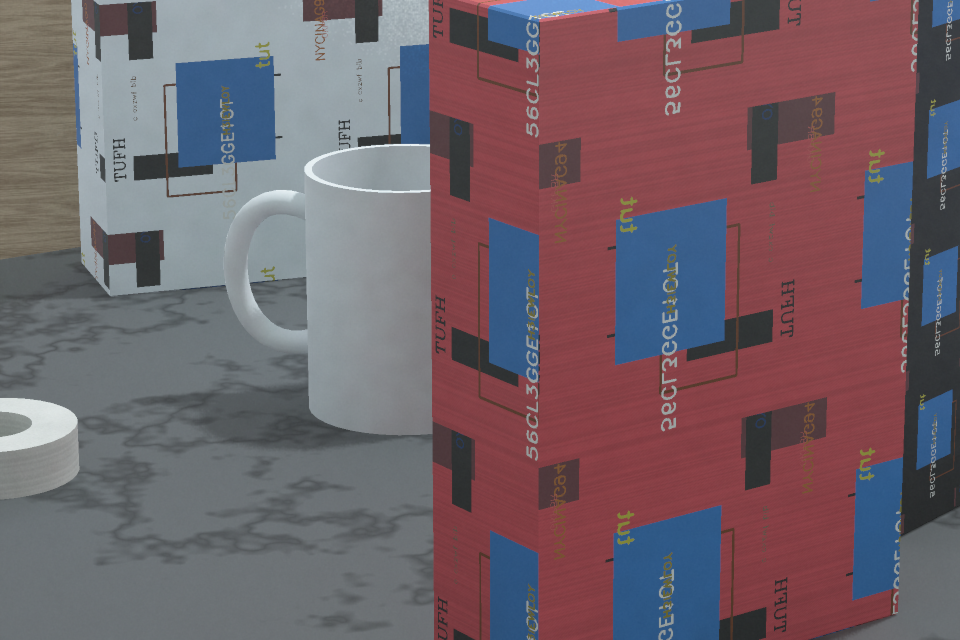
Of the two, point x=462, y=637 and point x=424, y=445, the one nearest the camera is point x=462, y=637.
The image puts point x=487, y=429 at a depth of 41.8 inches.
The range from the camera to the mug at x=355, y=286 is 52.2 inches.
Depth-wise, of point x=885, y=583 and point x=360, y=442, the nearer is point x=885, y=583.
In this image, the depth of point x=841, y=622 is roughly 44.8 inches.
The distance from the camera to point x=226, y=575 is 46.9 inches.
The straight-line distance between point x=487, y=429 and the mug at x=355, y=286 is 10.8 inches.
